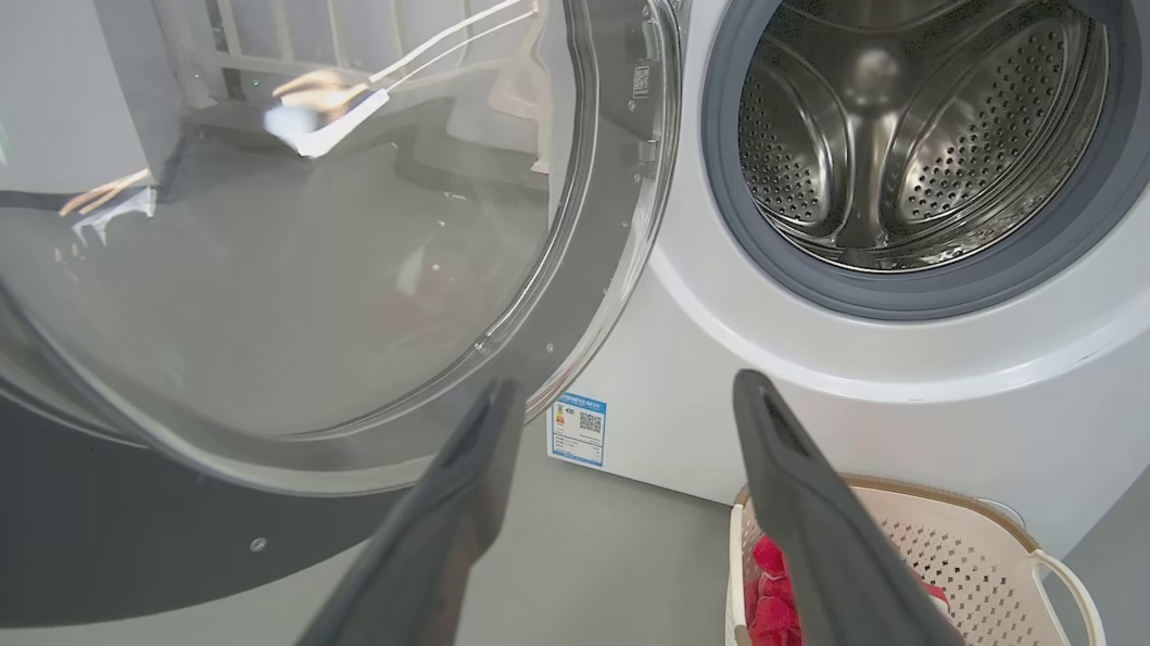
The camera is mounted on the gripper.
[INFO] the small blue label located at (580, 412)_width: 6.6 centimeters
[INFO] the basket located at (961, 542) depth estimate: 50.8 centimeters
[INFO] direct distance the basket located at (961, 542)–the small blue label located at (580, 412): 40.2 centimeters
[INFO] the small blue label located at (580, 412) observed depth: 59.0 centimeters
